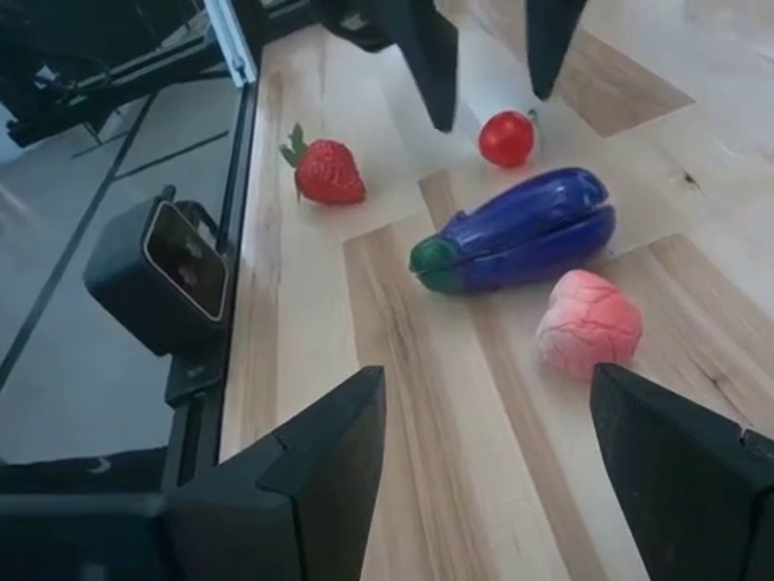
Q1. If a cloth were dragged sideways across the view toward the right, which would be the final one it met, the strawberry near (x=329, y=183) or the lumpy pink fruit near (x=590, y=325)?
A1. The lumpy pink fruit.

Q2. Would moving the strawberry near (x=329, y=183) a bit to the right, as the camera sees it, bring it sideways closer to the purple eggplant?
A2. Yes.

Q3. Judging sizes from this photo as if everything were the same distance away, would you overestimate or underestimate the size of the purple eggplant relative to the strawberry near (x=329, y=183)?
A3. Overestimate.

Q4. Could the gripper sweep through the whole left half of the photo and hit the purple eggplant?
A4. No.

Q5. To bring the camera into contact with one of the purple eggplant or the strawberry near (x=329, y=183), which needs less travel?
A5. The purple eggplant.

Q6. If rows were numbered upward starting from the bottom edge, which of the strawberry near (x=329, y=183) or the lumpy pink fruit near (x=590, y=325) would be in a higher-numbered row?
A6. The strawberry.

